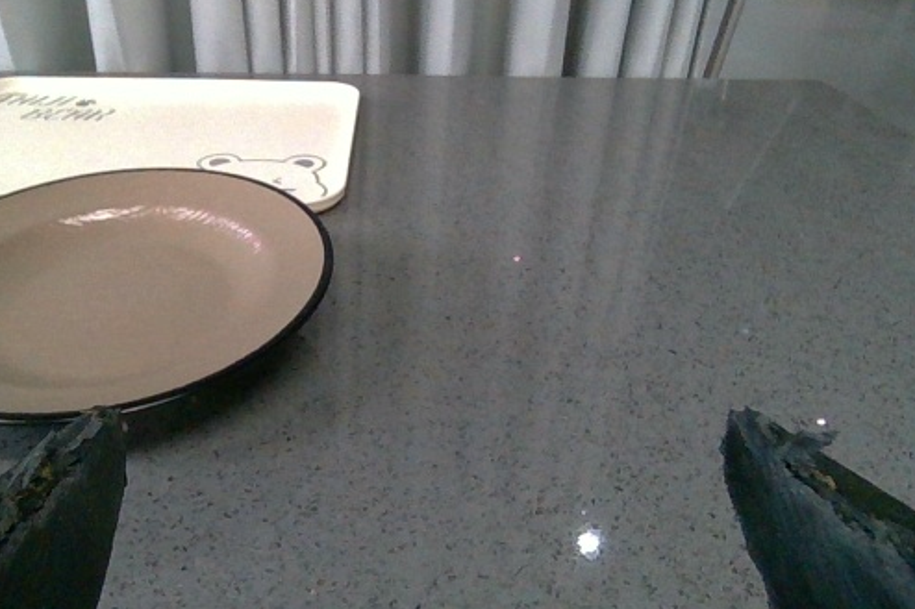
Prompt: Based on this wrist cam shot, is the plate at (78, 293) left of where the TCP is now?
A: Yes
B: No
Response: A

Prompt: if the hand moves 10 cm straight ahead, does it still fall short of the plate at (78, 293)
A: No
B: Yes
Response: B

